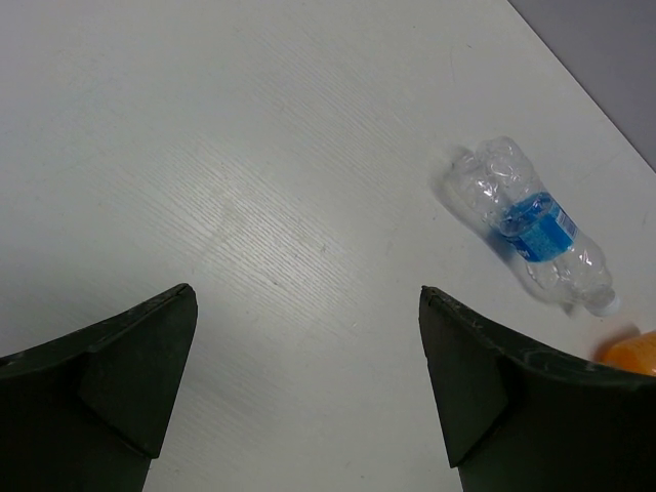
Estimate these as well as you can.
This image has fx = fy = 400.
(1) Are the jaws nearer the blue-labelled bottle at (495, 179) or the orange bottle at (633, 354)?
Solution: The blue-labelled bottle.
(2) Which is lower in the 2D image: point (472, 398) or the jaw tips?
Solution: Point (472, 398).
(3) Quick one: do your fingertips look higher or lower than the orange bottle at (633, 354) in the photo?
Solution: Higher.
